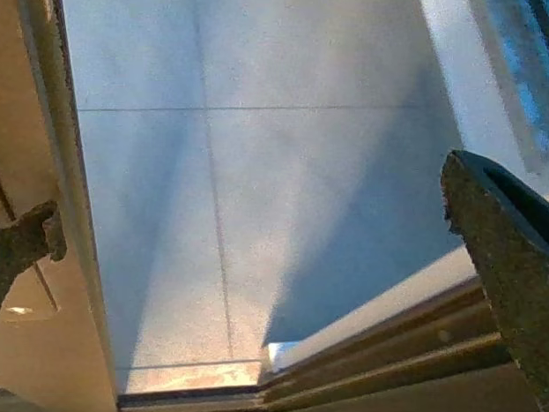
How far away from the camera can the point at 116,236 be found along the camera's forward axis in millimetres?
1239

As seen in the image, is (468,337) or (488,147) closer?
(468,337)

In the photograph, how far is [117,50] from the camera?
55.32 inches

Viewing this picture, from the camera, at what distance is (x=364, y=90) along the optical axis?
1523 mm

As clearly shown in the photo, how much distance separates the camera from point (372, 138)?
4.854ft

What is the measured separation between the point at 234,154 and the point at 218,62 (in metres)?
0.264

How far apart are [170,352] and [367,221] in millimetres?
553

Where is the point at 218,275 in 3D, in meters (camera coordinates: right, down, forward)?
(-0.126, 0.154, 1.264)

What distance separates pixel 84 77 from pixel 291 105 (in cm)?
52.4

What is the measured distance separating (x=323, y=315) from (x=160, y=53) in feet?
2.488

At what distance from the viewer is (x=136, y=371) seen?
45.55 inches

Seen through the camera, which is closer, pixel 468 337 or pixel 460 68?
pixel 468 337

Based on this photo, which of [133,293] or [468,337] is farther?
[133,293]

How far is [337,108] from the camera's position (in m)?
1.488

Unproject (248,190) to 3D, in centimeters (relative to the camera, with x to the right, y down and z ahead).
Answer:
(-6.2, -3.8, 135.3)

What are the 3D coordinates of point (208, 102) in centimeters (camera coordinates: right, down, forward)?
(-16.5, -25.8, 141.0)

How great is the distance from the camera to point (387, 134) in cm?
149.3

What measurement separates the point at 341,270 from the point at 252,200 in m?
0.258

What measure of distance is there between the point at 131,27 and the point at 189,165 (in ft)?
1.362

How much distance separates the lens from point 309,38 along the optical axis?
1.546 metres

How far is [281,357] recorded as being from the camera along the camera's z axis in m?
1.106
